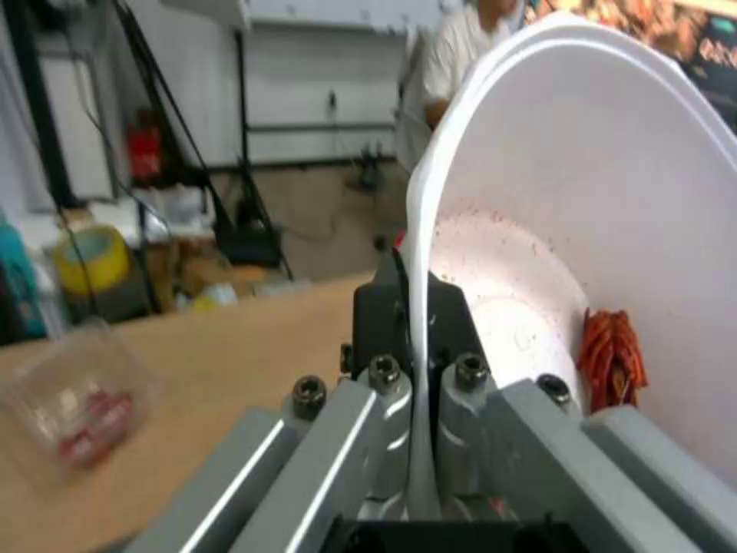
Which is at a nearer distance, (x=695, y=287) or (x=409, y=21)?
(x=695, y=287)

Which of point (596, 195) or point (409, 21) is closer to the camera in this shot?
point (596, 195)

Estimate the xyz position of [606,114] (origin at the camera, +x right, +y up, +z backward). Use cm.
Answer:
(13.1, 6.7, -20.3)

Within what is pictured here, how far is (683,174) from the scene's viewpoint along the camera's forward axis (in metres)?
0.205

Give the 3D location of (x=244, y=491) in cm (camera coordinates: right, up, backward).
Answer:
(-2.5, -3.2, -7.5)

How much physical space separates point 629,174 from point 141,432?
0.514 m

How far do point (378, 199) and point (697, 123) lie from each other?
273.7 cm

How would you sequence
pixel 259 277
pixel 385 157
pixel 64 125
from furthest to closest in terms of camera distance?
pixel 385 157, pixel 259 277, pixel 64 125

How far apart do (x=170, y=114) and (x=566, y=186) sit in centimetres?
275.7

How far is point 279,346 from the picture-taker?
56.2cm

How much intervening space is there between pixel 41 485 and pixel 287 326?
317mm

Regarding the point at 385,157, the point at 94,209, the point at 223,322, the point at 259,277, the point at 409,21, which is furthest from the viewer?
the point at 385,157

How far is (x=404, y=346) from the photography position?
114 millimetres

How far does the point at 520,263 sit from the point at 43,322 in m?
0.922

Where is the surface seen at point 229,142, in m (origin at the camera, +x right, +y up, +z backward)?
(-1.000, 0.736, -2.699)

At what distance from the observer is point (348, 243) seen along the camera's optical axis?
2432 millimetres

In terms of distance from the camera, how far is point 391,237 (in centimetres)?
252.4

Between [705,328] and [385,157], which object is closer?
[705,328]

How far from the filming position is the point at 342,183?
116.74 inches

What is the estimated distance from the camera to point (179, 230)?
64.59 inches

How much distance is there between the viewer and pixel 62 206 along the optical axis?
1.054 meters

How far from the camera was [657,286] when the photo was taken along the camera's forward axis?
225 mm

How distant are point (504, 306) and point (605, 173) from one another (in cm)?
8.4
